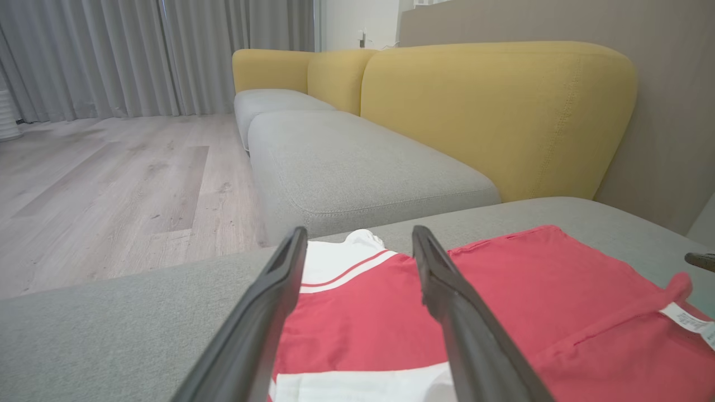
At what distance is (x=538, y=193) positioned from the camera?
687 mm

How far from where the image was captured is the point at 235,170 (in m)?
1.576

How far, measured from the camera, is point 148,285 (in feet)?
0.935

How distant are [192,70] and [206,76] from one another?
5.70 inches

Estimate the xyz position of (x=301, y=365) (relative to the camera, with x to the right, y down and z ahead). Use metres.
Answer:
(-0.042, 0.115, 0.202)

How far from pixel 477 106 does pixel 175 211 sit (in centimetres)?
121.6

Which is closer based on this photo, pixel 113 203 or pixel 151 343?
pixel 151 343

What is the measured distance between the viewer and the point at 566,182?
68.6 cm

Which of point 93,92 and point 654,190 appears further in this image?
point 93,92

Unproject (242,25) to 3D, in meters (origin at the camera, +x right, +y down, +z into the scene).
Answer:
(-1.238, -2.024, 2.862)

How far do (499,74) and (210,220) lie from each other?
111.6 cm

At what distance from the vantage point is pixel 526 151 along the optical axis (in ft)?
2.208

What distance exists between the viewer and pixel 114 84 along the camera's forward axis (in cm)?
266.8

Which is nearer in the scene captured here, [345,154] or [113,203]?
[345,154]

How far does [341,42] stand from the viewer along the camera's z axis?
2.450 meters

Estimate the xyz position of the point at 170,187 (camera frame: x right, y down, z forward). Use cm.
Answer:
(-93.8, -13.0, 134.1)

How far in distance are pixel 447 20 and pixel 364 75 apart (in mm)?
468

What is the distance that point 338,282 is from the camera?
0.914ft

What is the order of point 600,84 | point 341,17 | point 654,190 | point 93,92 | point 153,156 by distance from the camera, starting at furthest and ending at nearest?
point 93,92
point 341,17
point 153,156
point 654,190
point 600,84

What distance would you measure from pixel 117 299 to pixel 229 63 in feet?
11.267

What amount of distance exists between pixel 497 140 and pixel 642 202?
0.413 metres

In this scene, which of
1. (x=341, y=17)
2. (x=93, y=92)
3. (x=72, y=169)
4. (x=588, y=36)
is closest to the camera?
(x=588, y=36)

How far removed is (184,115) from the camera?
9.853 ft
